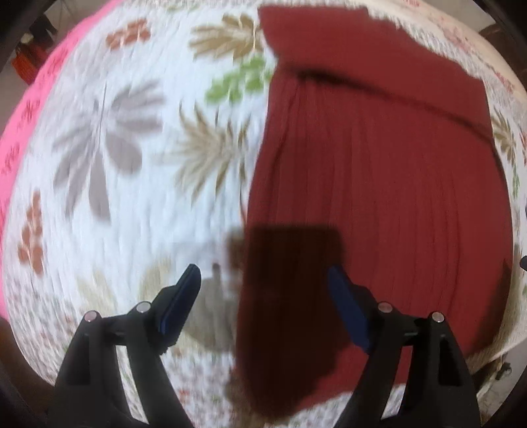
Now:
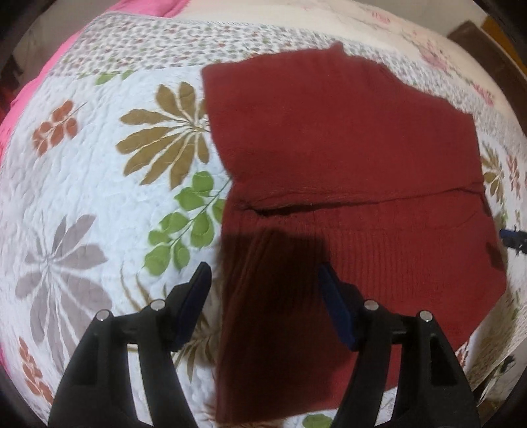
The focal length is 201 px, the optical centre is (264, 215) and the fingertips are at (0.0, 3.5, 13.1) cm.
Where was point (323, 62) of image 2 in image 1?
[351, 17]
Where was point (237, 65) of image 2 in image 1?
[284, 7]
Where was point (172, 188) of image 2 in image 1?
[234, 61]
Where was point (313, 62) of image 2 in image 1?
[342, 15]
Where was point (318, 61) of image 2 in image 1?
[346, 15]
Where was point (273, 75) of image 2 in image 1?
[311, 17]
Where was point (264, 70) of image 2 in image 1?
[305, 14]
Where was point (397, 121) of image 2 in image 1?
[406, 60]
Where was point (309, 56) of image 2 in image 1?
[340, 12]
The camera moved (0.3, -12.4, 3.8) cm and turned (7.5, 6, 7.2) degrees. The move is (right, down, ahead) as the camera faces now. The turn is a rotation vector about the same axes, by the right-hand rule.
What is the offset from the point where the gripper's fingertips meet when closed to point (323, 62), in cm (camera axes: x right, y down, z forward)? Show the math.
Same point in image 1: (351, 17)
Lens distortion: too large to triangulate
Estimated depth ~ 20.1 cm
Right of the camera ~ 7.8 cm
Down from the camera ~ -20.3 cm
From the fingertips = (right, down, depth) - fingertips = (7.8, -20.3, 20.1) - (0.0, 3.5, 13.1) = (7.8, -23.8, 7.0) cm
If I closed now, would that point be between the fingertips? no
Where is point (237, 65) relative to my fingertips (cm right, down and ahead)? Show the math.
Same point in image 1: (284, 7)
Lens distortion: too large to triangulate
Estimated depth ~ 18.8 cm
Right of the camera ~ -3.2 cm
Down from the camera ~ -17.8 cm
From the fingertips = (right, down, depth) - fingertips = (-3.2, -17.8, 18.8) - (0.0, 3.5, 13.1) = (-3.2, -21.3, 5.7) cm
If I closed now, would that point be between the fingertips? no
